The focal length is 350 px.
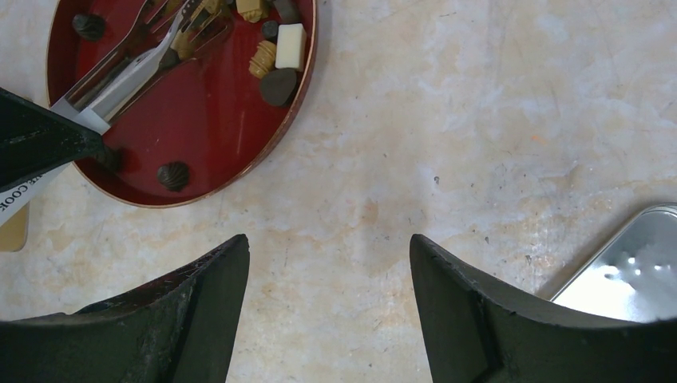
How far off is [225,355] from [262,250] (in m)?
0.19

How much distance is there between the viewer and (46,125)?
212 millimetres

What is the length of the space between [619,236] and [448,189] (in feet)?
0.37

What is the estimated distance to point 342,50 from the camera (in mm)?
290

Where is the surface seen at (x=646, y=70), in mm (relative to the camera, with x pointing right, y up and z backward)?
(203, 82, -226)

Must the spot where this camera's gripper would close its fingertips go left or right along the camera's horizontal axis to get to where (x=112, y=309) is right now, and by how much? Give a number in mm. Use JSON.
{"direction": "left", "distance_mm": 43}

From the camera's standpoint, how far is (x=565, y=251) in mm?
234

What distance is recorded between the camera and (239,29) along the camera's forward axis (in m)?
0.32

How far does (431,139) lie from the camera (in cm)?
26.5

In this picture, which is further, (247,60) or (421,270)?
(247,60)

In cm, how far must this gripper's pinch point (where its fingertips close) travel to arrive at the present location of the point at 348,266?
13.7

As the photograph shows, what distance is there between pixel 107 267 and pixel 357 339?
0.27 m

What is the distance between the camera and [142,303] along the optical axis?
76 millimetres

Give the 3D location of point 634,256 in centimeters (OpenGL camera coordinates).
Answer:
(19.2, -4.1, -22.2)

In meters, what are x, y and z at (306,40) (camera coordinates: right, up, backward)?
(-0.027, 0.127, -0.285)

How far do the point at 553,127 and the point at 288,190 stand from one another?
0.680ft

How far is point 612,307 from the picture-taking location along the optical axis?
0.22 metres

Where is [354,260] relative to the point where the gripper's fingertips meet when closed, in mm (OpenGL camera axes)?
(17, -33, -129)

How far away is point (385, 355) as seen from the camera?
0.877 feet

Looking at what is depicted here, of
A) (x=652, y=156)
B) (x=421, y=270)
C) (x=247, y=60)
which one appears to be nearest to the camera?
(x=421, y=270)

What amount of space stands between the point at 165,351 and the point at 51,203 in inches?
16.63

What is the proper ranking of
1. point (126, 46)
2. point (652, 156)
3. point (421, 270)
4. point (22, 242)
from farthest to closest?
point (22, 242) > point (126, 46) > point (652, 156) > point (421, 270)

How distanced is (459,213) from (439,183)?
2.7 cm

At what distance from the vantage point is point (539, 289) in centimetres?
23.8

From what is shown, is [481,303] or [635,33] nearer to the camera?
[481,303]

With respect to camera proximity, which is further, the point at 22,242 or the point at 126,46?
the point at 22,242

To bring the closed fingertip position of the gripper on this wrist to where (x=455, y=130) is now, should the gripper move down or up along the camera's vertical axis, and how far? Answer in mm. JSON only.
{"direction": "up", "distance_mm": 68}
